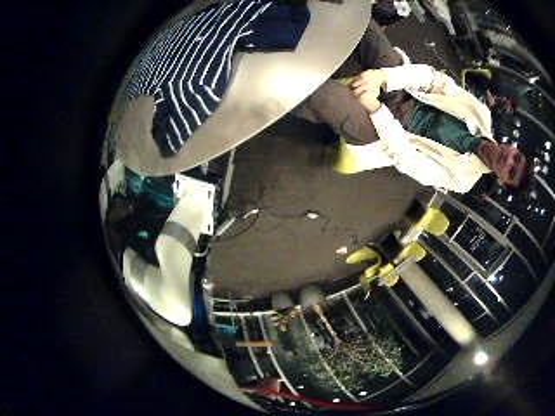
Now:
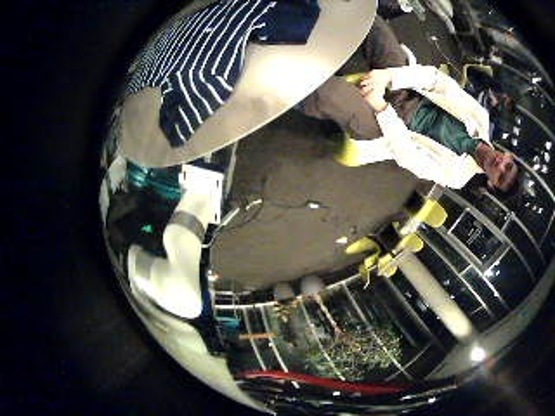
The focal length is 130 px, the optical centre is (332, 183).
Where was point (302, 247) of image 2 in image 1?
[301, 256]
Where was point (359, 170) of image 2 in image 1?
[359, 179]
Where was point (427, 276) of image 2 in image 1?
[429, 284]
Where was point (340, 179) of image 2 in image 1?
[339, 188]
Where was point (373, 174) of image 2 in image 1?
[373, 182]
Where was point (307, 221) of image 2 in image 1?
[306, 230]
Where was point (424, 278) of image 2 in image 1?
[426, 286]
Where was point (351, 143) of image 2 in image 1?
[348, 149]
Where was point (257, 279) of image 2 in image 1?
[255, 288]
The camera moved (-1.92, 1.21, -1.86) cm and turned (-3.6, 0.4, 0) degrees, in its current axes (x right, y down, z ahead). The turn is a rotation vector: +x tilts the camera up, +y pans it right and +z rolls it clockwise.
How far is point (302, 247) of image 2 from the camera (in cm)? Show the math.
In image 1: (301, 256)
Lens distortion: too large to triangulate
Depth ≈ 172.6 cm
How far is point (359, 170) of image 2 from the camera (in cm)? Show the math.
In image 1: (359, 179)
Lens distortion: small
Without the rotation = (359, 179) rotated by (3.6, -0.4, 0) degrees = (358, 171)
Parallax in x = 358 - 359 = -1 px, too small to triangulate
Depth ≈ 144.4 cm
